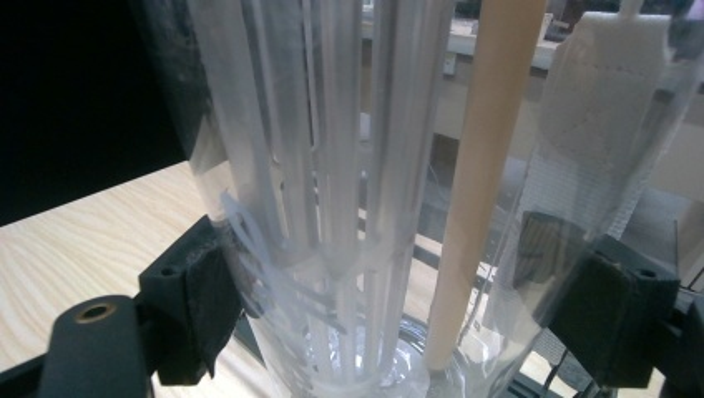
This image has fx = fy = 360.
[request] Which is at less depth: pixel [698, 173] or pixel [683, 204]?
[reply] Pixel [698, 173]
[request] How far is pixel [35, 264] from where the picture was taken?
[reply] Roughly 35.4 cm
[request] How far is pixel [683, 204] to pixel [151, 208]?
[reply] Roughly 217.9 cm
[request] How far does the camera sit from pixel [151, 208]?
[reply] Roughly 44.4 cm
